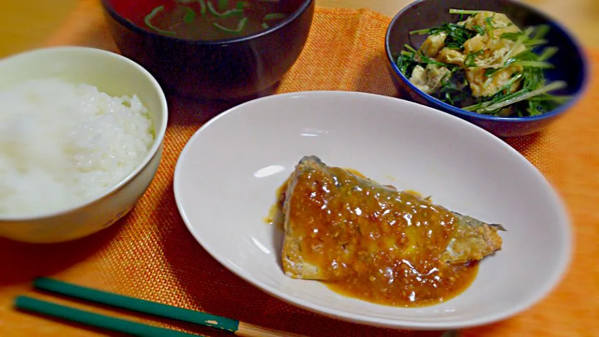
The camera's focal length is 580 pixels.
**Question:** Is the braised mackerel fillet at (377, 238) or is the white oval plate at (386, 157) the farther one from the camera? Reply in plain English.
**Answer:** When the braised mackerel fillet at (377, 238) and the white oval plate at (386, 157) are compared by camera distance, the farther is the white oval plate.

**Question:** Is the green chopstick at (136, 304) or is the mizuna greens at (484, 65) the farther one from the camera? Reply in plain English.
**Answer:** When the green chopstick at (136, 304) and the mizuna greens at (484, 65) are compared by camera distance, the farther is the mizuna greens.

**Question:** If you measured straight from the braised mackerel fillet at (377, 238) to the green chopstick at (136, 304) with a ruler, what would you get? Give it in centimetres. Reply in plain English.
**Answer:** As the crow flies, the braised mackerel fillet at (377, 238) to the green chopstick at (136, 304) is 13.2 centimetres.

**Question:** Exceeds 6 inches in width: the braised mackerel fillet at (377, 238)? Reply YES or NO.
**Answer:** NO

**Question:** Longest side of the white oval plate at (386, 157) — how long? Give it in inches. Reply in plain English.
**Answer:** The longest visible dimension of the white oval plate at (386, 157) is 9.5 inches.

